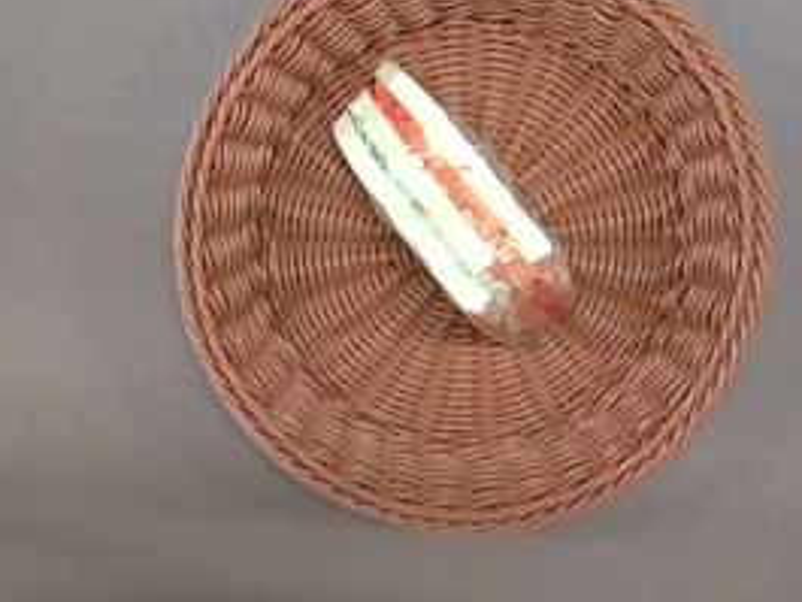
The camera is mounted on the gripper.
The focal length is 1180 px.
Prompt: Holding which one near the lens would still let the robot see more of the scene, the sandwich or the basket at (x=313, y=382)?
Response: The sandwich

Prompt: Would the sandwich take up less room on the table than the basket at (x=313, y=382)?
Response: Yes

